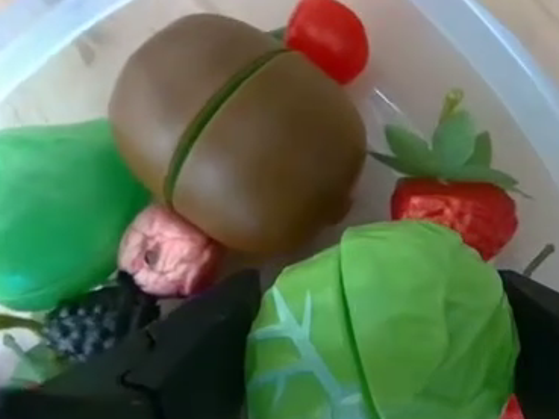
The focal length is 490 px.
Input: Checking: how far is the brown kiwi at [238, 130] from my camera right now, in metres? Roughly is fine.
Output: The distance from the camera to the brown kiwi at [238, 130] is 0.11m.
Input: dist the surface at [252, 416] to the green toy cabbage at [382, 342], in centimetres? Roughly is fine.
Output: The surface at [252, 416] and the green toy cabbage at [382, 342] sit about 3cm from each other.
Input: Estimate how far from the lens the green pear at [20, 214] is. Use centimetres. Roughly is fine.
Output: Relative to the camera, the green pear at [20, 214] sits at a depth of 12cm.
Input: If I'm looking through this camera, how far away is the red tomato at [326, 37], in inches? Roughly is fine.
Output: In this image, the depth of the red tomato at [326, 37] is roughly 5in.
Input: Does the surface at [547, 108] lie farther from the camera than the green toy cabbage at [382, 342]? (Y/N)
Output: Y
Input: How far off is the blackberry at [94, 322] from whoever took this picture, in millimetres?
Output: The depth of the blackberry at [94, 322] is 125mm.
